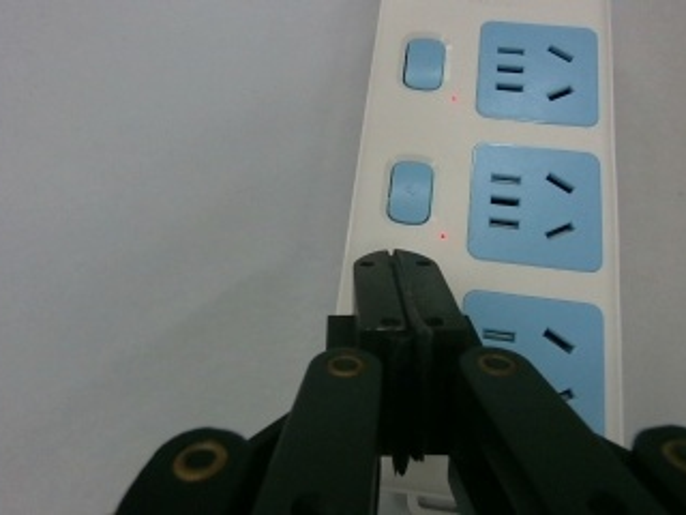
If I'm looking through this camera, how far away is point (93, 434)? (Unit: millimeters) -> 141 millimetres
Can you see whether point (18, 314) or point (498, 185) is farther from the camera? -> point (18, 314)
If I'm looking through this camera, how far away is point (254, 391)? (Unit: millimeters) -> 142 millimetres
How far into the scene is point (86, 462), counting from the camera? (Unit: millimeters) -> 139 millimetres
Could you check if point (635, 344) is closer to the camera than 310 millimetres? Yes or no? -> yes
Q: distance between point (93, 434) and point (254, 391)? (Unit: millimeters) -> 50 millimetres
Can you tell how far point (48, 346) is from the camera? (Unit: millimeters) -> 150 millimetres
